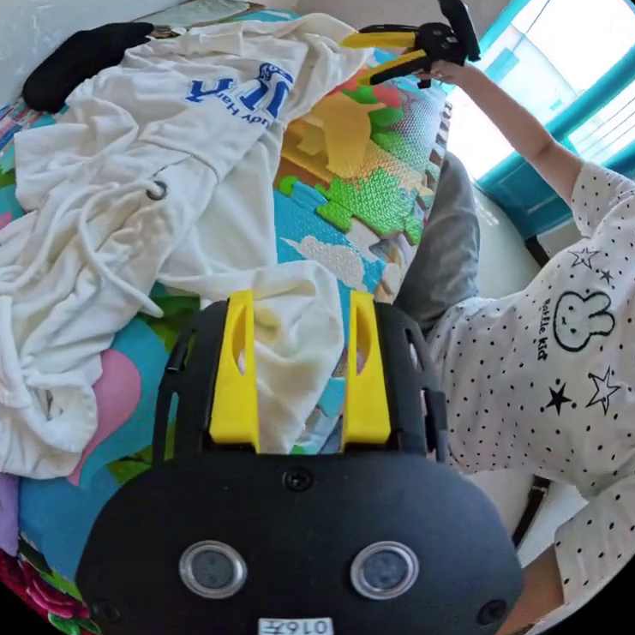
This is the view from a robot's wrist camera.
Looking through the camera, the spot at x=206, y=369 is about 7.8 cm away.
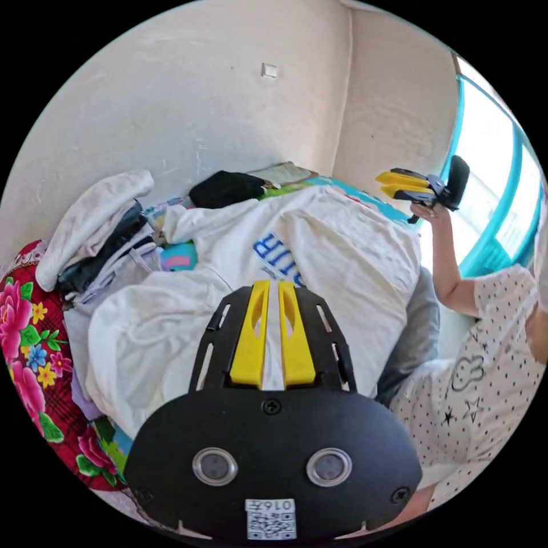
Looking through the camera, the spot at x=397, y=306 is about 35.0 cm away.
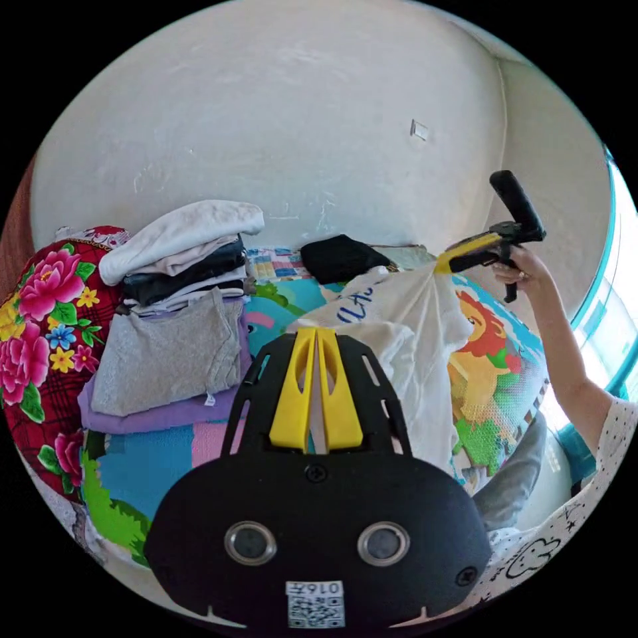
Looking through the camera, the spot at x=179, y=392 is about 23.3 cm away.
